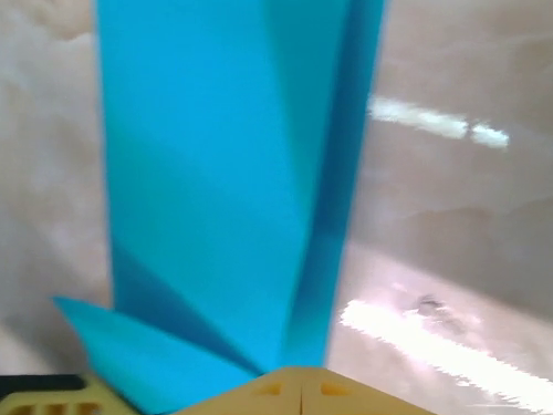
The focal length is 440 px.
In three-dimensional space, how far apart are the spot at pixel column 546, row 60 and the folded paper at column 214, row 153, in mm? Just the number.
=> 93
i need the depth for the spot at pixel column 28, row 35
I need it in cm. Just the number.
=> 18.1
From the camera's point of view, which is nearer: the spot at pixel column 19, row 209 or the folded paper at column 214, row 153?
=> folded paper at column 214, row 153
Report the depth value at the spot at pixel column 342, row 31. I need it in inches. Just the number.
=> 4.5
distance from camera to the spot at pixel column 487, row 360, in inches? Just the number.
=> 4.4
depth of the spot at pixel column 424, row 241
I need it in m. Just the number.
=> 0.115
